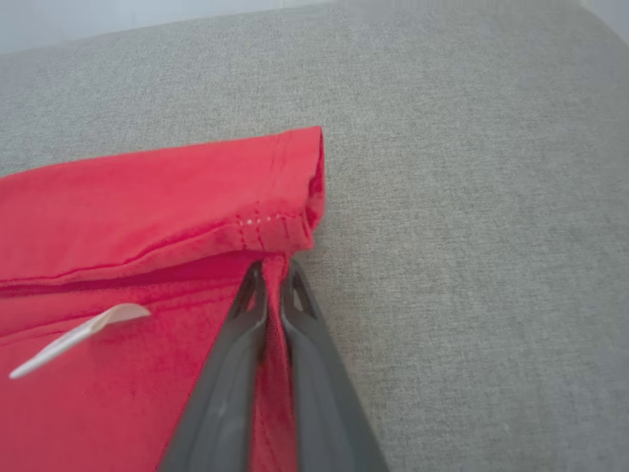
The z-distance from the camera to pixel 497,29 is 21.4 centimeters.
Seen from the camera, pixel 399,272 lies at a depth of 13.5 centimeters.
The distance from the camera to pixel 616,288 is 12.9 centimeters.
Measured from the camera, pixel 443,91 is 18.3 centimeters away.
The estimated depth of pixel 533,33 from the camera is 21.2 centimeters.
